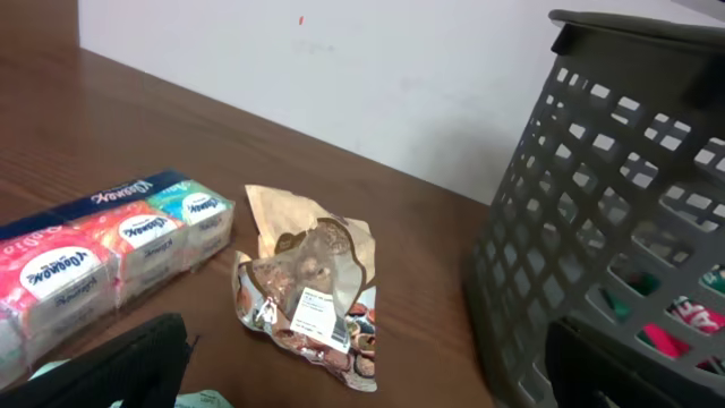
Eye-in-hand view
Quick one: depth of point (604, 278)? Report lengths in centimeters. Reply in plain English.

Measured from the camera, point (604, 278) is 20.3 centimeters away.

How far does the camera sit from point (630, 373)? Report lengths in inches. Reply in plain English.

From where the picture was taken, point (630, 373) is about 2.6 inches away.

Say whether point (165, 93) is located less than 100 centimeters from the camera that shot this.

yes

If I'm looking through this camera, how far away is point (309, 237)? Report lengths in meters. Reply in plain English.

From the lens, point (309, 237) is about 0.338 meters away.

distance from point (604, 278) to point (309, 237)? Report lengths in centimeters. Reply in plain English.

The vector from point (604, 278) to point (309, 237) has a length of 22.8 centimeters.

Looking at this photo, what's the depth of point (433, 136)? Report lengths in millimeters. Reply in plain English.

The estimated depth of point (433, 136) from the camera is 593 millimeters.

